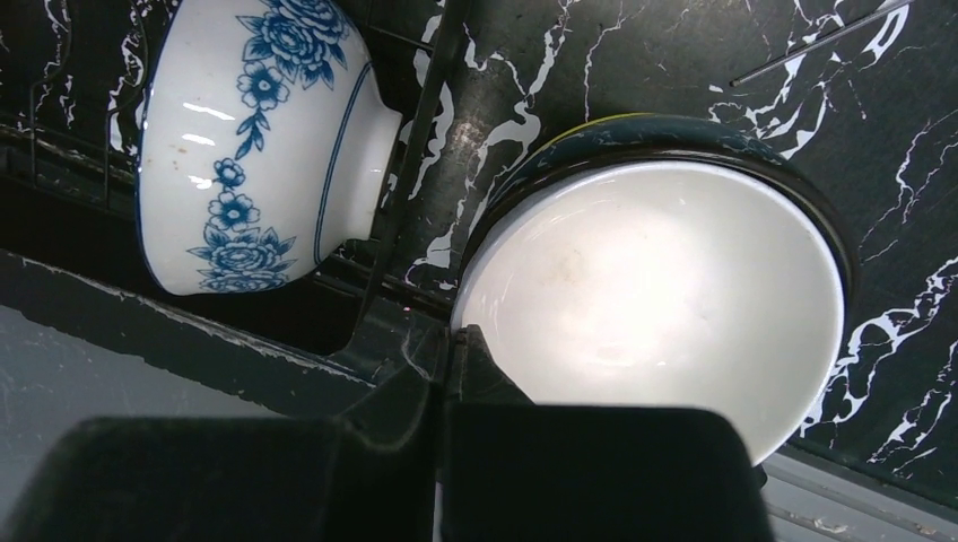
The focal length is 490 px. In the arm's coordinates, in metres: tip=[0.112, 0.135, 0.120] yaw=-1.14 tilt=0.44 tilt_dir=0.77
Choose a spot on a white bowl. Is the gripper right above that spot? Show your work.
White bowl: at (270, 127)
Going straight down, the gripper lands at: (494, 215)
Gap right in the picture ≈ -0.047 m
Gap up in the picture ≈ 0.061 m
Picture right, in the arm's axes = (cos(yaw), sin(yaw)) = (cos(-1.14), sin(-1.14)) = (0.418, -0.909)
Picture up, in the arm's axes = (-sin(yaw), cos(yaw)) = (0.909, 0.418)
Move = gap right * picture right + gap up * picture up = -0.047 * (0.418, -0.909) + 0.061 * (0.909, 0.418) = (0.036, 0.068) m
Goal = tip + move = (0.112, 0.135) + (0.036, 0.068) = (0.148, 0.203) m
Distance to move = sqrt(0.036^2 + 0.068^2) = 0.077 m
Lined up (within 0.02 m)? 0.077 >= 0.02, so no
